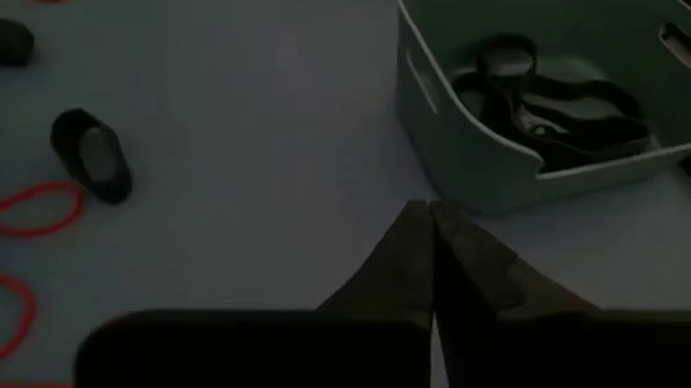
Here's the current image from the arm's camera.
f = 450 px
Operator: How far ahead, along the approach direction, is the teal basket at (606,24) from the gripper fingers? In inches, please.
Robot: 10.0 inches more.
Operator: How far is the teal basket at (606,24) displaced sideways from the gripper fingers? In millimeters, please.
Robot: Looks like 155 millimeters to the right.
